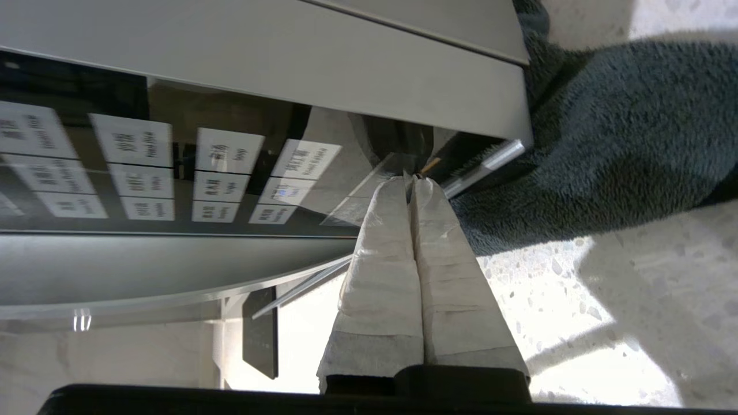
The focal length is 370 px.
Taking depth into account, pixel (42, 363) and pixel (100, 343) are 11 cm apart.
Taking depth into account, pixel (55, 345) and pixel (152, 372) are 23 cm apart.
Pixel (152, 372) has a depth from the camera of 97 cm.
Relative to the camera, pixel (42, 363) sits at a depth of 82 cm.
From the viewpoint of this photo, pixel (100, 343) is 91 cm away.
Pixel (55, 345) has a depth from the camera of 85 cm.
